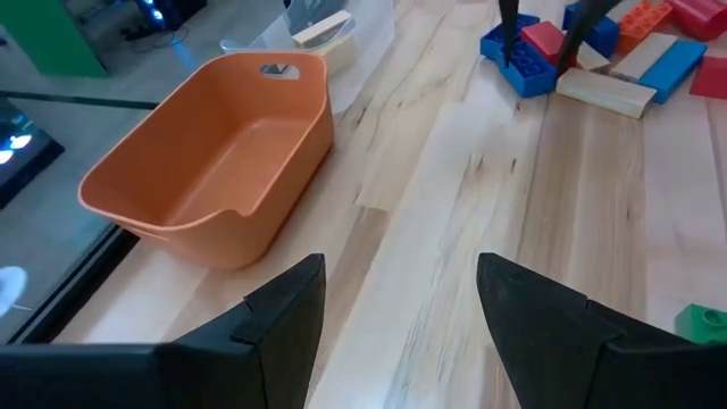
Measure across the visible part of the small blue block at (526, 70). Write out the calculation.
Physical size ≈ 3.9 cm
Endpoints: (511, 83), (543, 58)
Apparent size = √((543 − 511)² + (83 − 58)²) = 41 px
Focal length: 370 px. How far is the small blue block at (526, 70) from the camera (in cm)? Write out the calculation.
Depth = focal length × physical size ÷ apparent size = 370 × 3.9 ÷ 41 = 35.2 cm
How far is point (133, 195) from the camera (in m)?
0.314
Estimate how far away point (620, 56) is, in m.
0.367
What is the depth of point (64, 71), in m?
2.749
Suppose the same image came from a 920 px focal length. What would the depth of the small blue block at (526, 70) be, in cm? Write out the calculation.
Depth = focal length × physical size ÷ apparent size = 920 × 3.9 ÷ 41 = 87.5 cm
